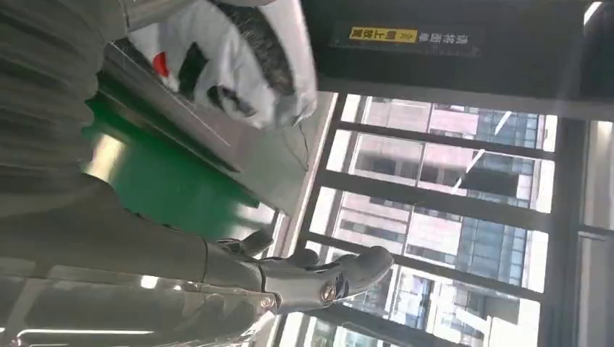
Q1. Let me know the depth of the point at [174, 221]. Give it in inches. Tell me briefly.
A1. Somewhere near 18.4 in.

